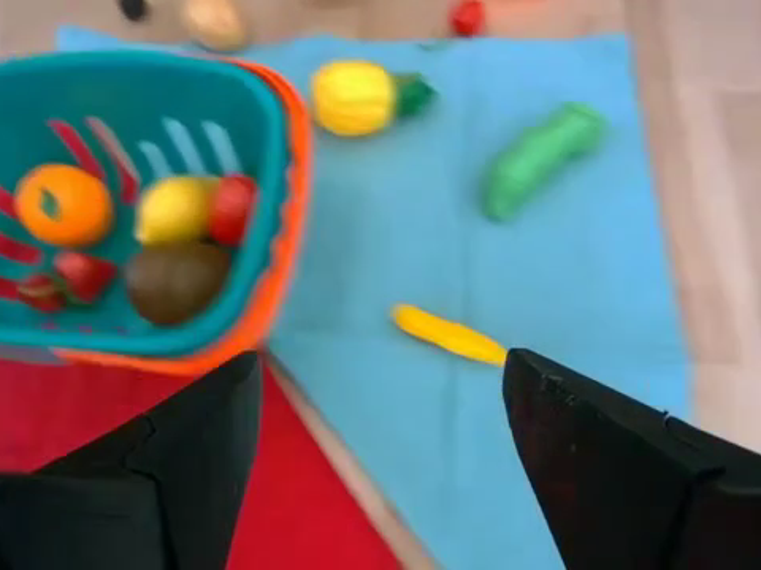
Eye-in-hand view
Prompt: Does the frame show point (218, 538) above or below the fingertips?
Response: In the frame, point (218, 538) is below the fingertips.

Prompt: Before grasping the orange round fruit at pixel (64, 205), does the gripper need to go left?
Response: Yes

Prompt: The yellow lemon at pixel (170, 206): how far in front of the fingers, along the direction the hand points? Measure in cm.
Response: Roughly 20.6 centimetres ahead of the tips.

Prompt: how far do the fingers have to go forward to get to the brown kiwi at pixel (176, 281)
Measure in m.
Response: 0.165 metres.

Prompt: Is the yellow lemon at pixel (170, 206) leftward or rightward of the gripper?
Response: Confirmed: left.

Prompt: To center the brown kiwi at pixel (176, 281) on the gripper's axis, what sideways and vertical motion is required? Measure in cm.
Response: Move 9.1 centimetres to the left and 3.4 centimetres down.

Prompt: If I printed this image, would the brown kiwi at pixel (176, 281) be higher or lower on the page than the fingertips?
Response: The brown kiwi at pixel (176, 281) is higher in the image.

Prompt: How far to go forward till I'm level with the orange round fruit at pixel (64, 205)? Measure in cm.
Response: Estimated 21.3 centimetres.

